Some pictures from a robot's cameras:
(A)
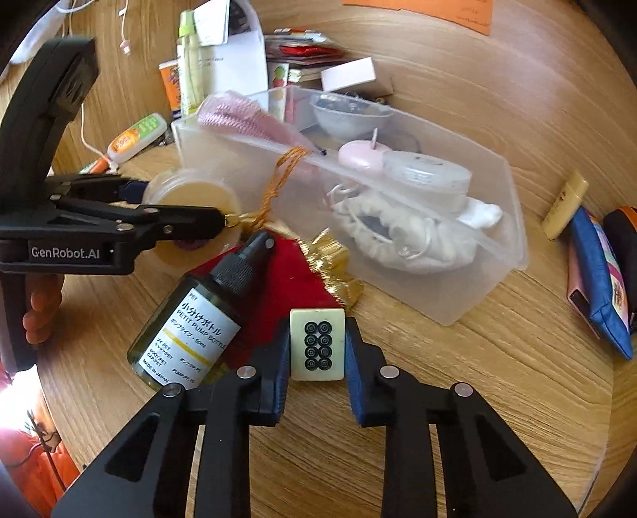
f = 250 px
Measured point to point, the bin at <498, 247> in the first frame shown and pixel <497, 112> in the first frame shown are 27.0 centimetres apart.
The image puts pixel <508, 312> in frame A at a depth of 14.8 centimetres.
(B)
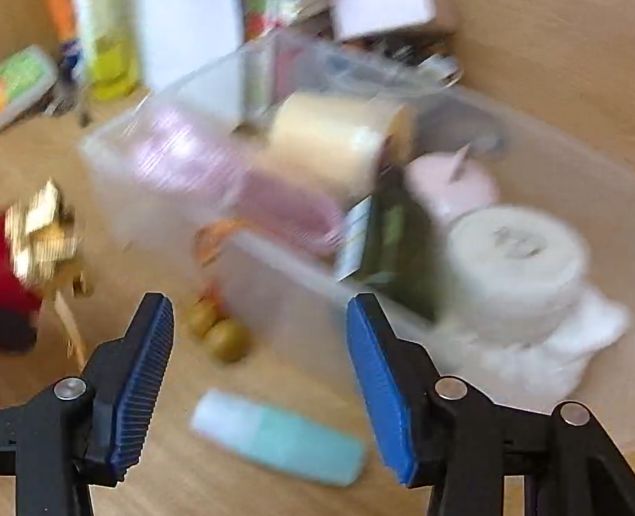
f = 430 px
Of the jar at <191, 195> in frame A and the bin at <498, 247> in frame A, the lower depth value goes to the bin.
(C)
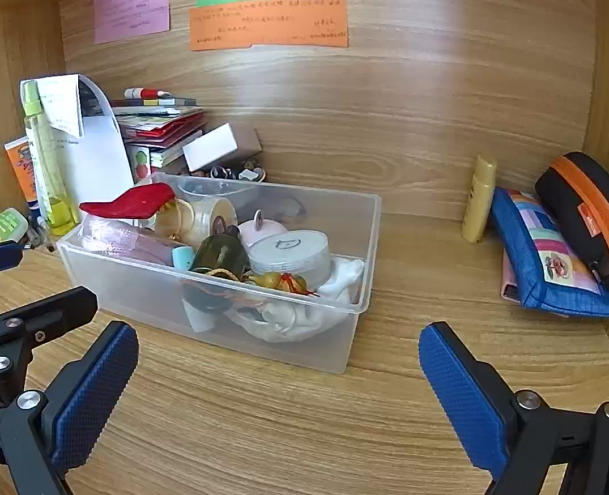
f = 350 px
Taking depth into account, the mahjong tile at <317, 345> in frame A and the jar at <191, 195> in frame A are 10.3 centimetres apart.
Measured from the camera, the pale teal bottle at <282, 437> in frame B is 16.6 centimetres away.
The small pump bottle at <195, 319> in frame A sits 8.9 centimetres from the camera.
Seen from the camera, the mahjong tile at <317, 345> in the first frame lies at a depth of 10.5 centimetres.
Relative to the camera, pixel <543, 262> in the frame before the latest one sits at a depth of 16.2 centimetres.
